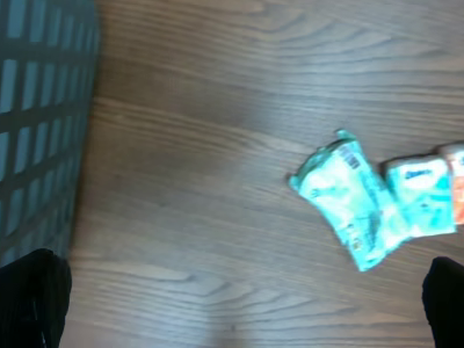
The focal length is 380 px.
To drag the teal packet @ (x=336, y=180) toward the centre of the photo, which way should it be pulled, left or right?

Left.

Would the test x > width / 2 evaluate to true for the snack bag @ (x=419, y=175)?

Yes.

